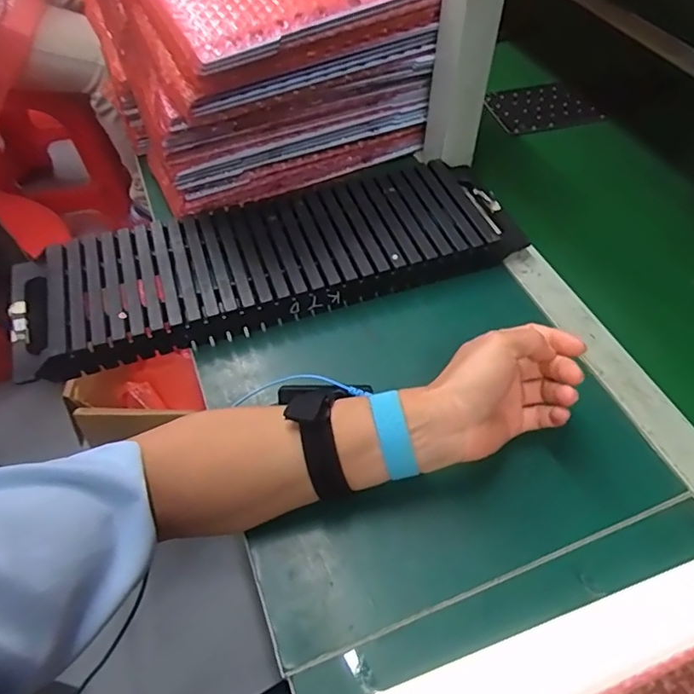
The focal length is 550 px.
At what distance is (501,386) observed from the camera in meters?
0.350

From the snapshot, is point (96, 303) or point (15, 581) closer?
point (15, 581)

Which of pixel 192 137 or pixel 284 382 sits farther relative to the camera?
pixel 192 137

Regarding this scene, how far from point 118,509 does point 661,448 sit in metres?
0.378

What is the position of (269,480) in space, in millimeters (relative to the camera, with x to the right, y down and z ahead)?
(-49, 85, 351)

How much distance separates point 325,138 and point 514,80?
0.394 m

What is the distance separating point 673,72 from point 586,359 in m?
0.584

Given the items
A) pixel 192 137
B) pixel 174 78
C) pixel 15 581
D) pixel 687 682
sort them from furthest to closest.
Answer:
pixel 192 137
pixel 174 78
pixel 687 682
pixel 15 581

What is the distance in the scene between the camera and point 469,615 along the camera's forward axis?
343 millimetres

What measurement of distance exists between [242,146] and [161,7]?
5.32 inches

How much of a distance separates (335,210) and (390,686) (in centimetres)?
40.0

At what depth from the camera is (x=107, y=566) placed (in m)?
0.299

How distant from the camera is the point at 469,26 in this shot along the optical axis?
1.596ft

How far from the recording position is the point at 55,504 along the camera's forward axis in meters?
0.295

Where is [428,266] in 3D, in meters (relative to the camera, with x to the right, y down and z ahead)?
(0.074, -0.073, 0.498)

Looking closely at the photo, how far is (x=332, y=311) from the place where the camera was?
50.0 centimetres

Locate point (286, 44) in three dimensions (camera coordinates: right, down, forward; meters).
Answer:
(-0.050, -0.249, 0.454)

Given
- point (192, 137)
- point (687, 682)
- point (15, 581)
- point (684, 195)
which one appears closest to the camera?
point (15, 581)

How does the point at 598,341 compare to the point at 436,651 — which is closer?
the point at 436,651

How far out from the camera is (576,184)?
0.810 m

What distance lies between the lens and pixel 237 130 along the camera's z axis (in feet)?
1.741

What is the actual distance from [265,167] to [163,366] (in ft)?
2.013

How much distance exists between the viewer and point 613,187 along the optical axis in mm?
808
